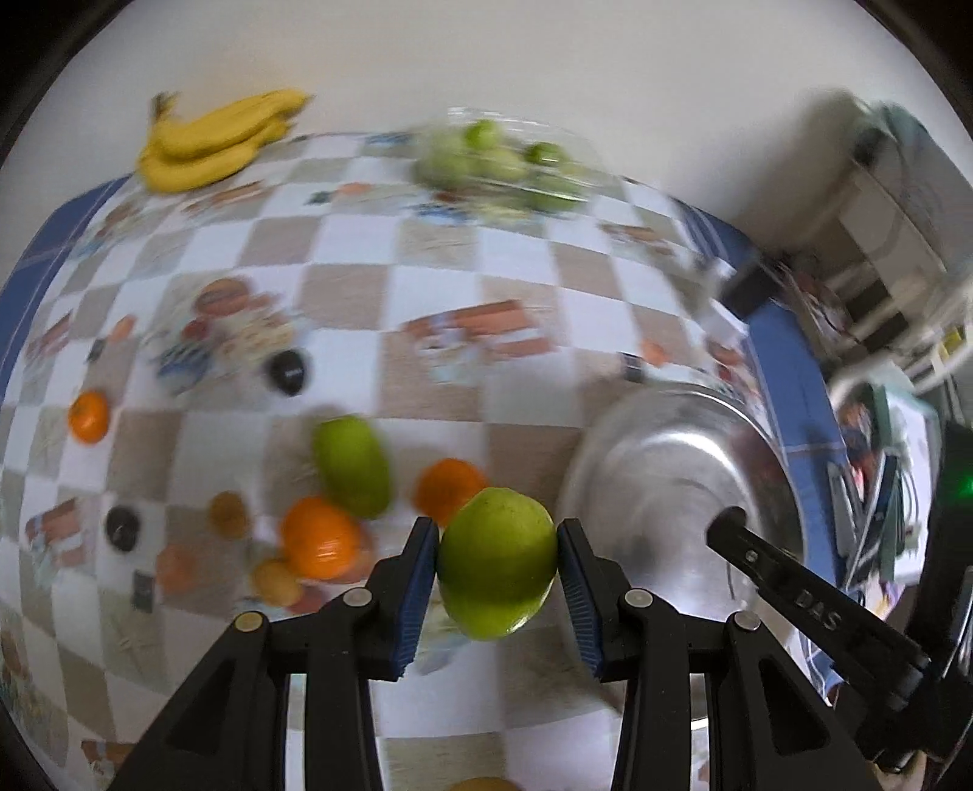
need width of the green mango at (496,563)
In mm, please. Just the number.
35
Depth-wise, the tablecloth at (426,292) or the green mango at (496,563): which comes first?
green mango
